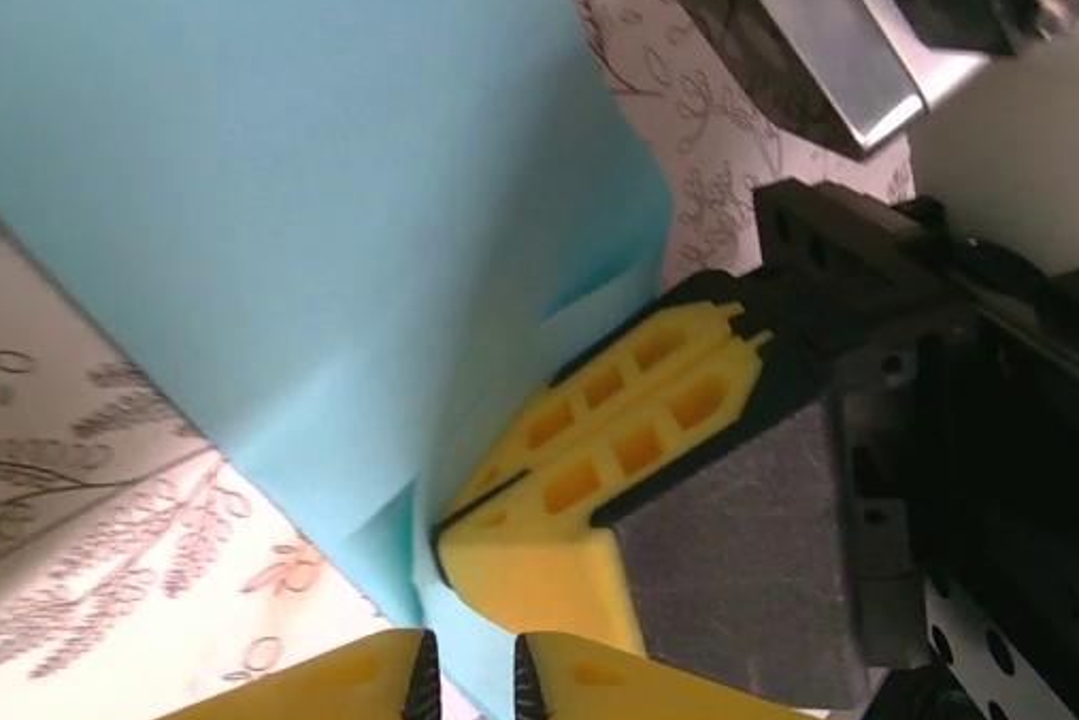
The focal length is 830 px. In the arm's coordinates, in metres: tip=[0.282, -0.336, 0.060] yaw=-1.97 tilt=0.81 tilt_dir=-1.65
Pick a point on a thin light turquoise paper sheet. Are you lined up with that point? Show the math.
Thin light turquoise paper sheet: at (281, 105)
Spot straight below the gripper: (270, 550)
Offset right in the image ≈ 0.005 m
Offset up in the image ≈ 0.064 m
Image right, in the arm's axes = (cos(yaw), sin(yaw)) = (cos(-1.97), sin(-1.97)) = (-0.389, -0.921)
Image up, in the arm's axes = (-sin(yaw), cos(yaw)) = (0.921, -0.389)
Move = offset right × image right + offset up × image up = 0.005 × (-0.389, -0.921) + 0.064 × (0.921, -0.389) = (0.057, -0.030) m
Target = tip + move = (0.282, -0.336) + (0.057, -0.030) = (0.339, -0.366) m
Length of the move = √(0.057² + (-0.030)²) = 0.064 m
Lined up (within 0.02 m)? 0.064 ≥ 0.02, so no
